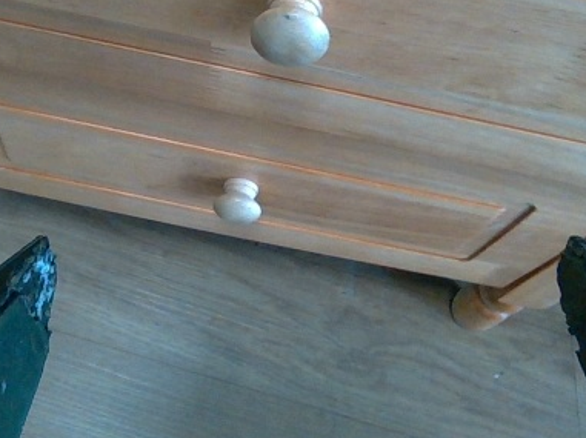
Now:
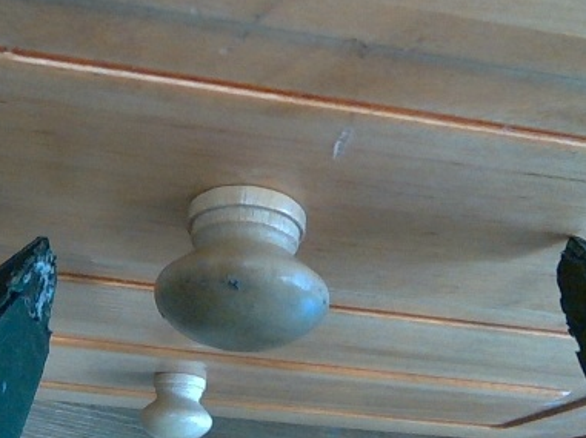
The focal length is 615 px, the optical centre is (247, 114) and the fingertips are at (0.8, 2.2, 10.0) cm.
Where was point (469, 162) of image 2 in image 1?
out of view
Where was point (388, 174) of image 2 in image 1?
out of view
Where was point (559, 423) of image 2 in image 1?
[507, 251]
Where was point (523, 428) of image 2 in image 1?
[483, 259]
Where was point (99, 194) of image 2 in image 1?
out of view
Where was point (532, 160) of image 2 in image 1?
out of view
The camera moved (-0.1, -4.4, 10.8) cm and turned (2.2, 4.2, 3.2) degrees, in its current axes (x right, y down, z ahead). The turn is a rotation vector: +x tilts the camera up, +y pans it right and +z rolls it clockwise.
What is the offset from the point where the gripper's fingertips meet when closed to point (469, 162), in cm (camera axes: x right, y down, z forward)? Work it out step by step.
Same point in image 1: out of view, so can't triangulate
Estimated depth ≈ 8.1 cm
Right of the camera = (x - centre x) * depth / focal length = (469 - 247) * 8.1 / 615 = 2.9 cm
Down from the camera = (y - centre y) * depth / focal length = (162 - 114) * 8.1 / 615 = 0.6 cm
Offset = (right, down, depth) - fingertips = (2.9, 0.6, 8.1) - (0.8, 2.2, 10.0) = (2.1, -1.6, -1.9) cm
Between the fingers? no
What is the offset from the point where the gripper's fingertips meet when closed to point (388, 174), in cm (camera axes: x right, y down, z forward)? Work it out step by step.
Same point in image 1: out of view, so can't triangulate
Estimated depth ≈ 8.5 cm
Right of the camera = (x - centre x) * depth / focal length = (388 - 247) * 8.5 / 615 = 1.9 cm
Down from the camera = (y - centre y) * depth / focal length = (174 - 114) * 8.5 / 615 = 0.8 cm
Offset = (right, down, depth) - fingertips = (1.9, 0.8, 8.5) - (0.8, 2.2, 10.0) = (1.1, -1.4, -1.5) cm
Between the fingers? no
